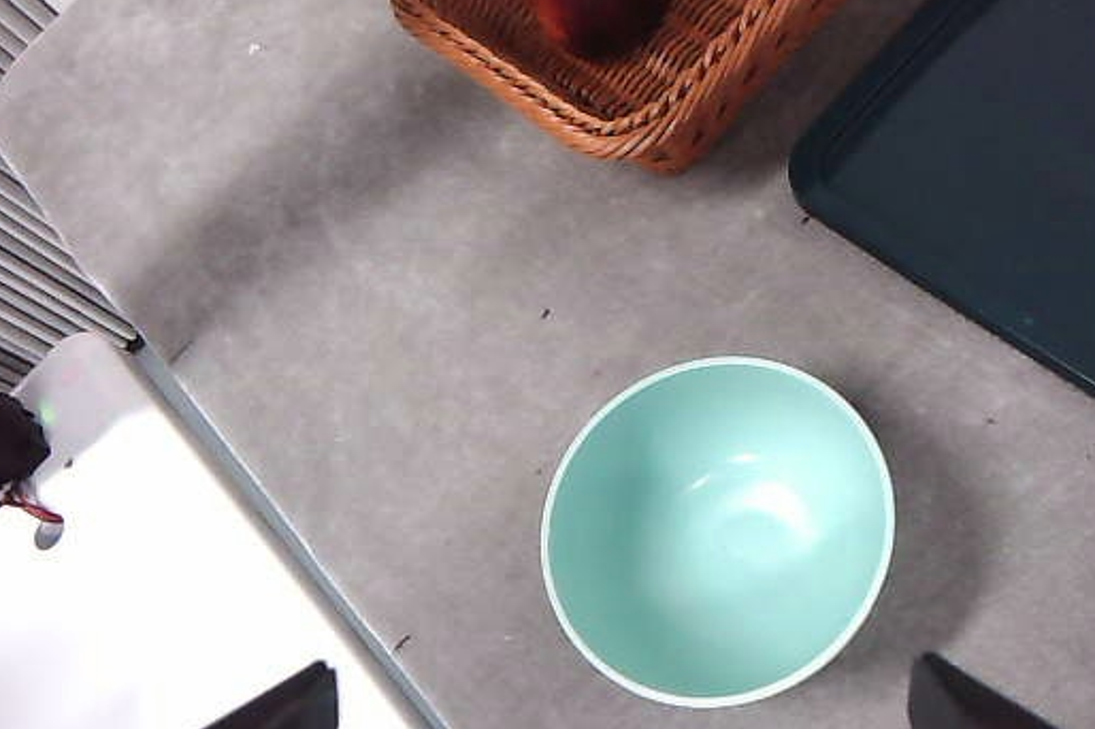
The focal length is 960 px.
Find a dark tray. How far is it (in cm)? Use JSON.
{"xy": [1087, 184], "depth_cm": 36.7}
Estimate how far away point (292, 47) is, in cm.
57.3
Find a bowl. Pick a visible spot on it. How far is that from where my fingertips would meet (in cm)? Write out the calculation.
Where the fingertips would meet: at (631, 688), depth ≈ 12.3 cm
Bowl: at (718, 529), depth ≈ 37.1 cm
Ahead = object depth − fingertip depth = 37.1 − 12.3 = 24.8 cm
Right of the fingertips ≈ 3.6 cm
Down from the fingertips ≈ -0.2 cm
Straight-line distance = √(ahead² + right² + down²) = √(24.8² + 3.6² + (-0.2)²) = 25.1 cm
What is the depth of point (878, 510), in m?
0.32
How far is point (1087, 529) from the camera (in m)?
0.33
